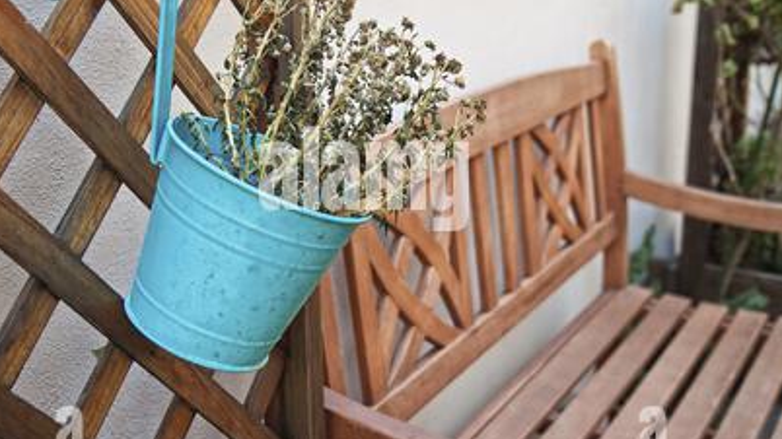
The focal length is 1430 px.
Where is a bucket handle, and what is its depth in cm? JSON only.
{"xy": [162, 24], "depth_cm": 106.5}
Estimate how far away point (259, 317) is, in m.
1.118
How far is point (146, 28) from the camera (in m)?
1.156
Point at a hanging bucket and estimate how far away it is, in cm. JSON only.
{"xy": [214, 230], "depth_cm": 106.9}
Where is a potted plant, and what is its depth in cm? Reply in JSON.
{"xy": [286, 171], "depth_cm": 107.7}
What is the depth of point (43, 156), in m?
1.220
